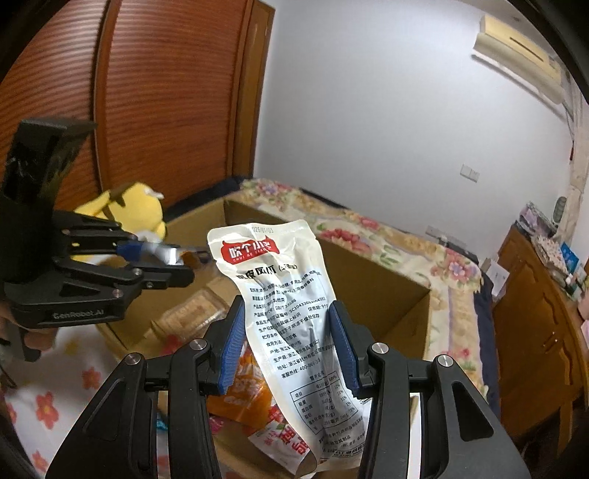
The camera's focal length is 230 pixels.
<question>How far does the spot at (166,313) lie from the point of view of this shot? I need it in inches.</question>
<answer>About 10.4 in.</answer>
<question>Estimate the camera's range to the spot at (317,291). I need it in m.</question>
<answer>About 0.119 m.</answer>
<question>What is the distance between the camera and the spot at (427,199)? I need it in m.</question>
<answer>About 1.573 m.</answer>
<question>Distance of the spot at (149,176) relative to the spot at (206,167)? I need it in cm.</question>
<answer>About 32.5 cm.</answer>
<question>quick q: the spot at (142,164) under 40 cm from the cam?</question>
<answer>No.</answer>
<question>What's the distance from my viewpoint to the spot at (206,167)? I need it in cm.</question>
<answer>About 101.4 cm.</answer>
